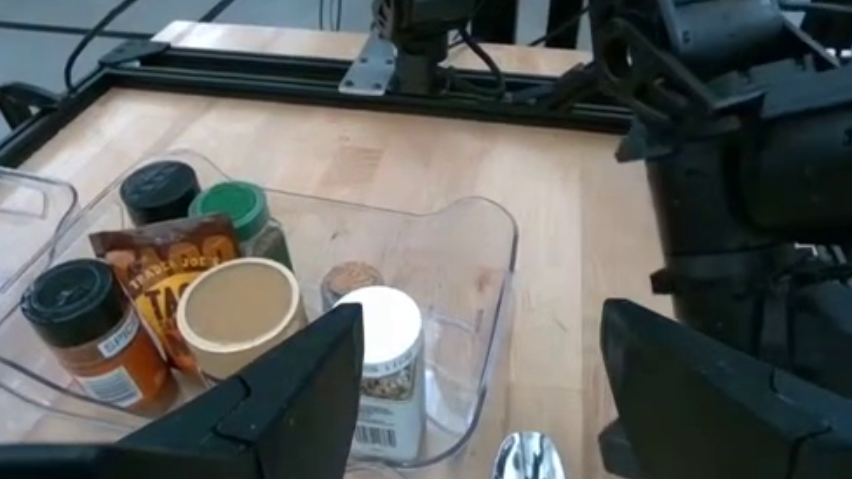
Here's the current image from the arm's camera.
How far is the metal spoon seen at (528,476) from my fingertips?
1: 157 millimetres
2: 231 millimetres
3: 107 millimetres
2: 231 millimetres
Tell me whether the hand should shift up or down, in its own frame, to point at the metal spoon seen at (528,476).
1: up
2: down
2: down
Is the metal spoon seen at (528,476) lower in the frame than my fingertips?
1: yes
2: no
1: yes
